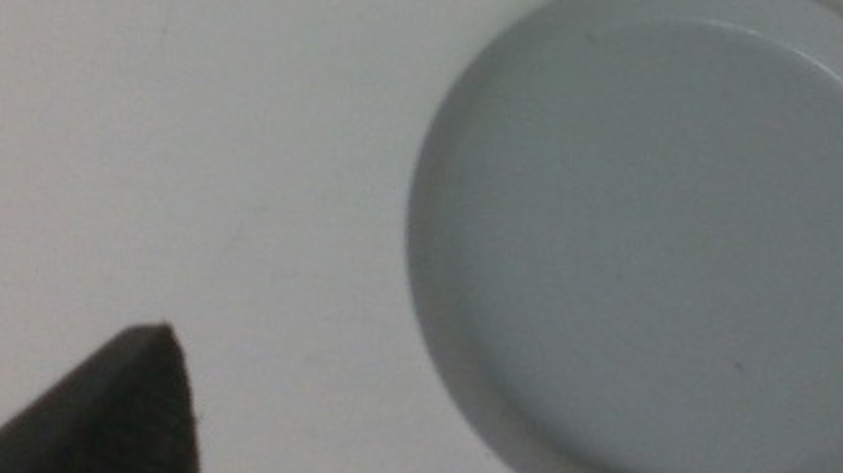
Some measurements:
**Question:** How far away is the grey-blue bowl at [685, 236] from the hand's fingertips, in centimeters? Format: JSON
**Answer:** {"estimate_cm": 26.0}

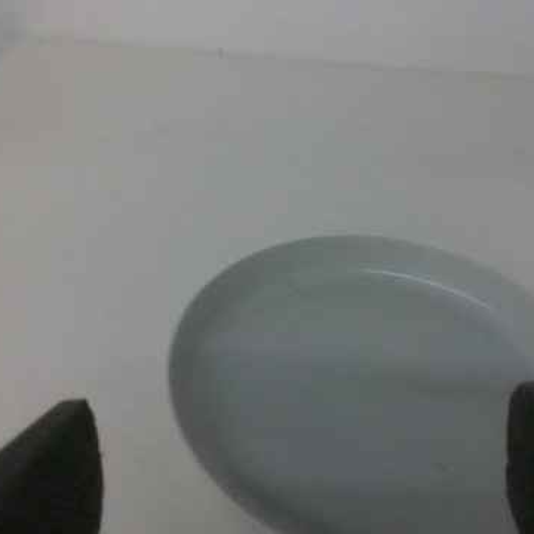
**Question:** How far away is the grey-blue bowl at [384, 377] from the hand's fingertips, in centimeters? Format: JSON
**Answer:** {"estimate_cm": 18.4}

